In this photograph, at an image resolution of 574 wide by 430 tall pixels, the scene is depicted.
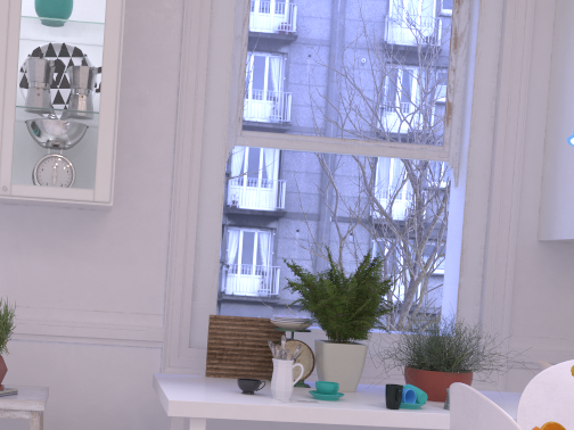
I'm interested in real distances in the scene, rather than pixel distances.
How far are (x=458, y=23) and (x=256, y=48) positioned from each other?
88 cm

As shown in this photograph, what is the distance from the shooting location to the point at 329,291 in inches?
140

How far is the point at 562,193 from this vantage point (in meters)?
4.21

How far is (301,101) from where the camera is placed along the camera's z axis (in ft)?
14.3

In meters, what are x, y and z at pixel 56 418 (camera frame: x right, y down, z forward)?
(-0.93, 0.82, 3.96)

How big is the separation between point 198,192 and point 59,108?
753 millimetres

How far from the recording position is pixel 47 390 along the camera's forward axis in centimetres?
366

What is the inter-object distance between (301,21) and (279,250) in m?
3.38

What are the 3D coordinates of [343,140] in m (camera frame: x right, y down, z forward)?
(0.23, -0.31, 4.38)

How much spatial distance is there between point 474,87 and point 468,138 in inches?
8.4

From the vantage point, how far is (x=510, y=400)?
3.73 m

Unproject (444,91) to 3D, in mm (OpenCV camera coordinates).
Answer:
(669, -524, 4486)

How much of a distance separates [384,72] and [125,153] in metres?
1.18

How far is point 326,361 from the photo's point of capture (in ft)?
11.8

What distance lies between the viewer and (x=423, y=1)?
448 cm

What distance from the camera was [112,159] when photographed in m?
3.65

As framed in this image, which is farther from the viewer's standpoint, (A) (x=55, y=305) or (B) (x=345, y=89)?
(B) (x=345, y=89)

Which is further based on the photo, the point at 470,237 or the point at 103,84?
the point at 470,237

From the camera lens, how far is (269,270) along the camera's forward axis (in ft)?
24.8

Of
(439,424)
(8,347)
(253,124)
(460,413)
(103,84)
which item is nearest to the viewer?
(460,413)

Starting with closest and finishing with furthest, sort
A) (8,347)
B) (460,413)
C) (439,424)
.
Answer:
(460,413), (439,424), (8,347)

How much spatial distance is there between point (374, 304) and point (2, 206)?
1.52 m

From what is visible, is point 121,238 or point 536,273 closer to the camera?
point 121,238
